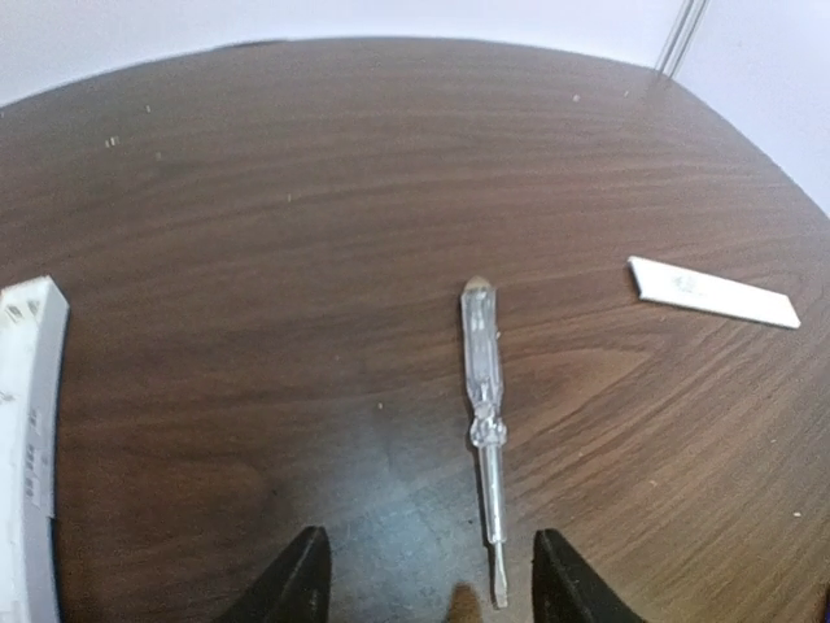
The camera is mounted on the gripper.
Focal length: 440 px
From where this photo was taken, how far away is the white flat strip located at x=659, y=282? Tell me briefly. Somewhere near 222mm.
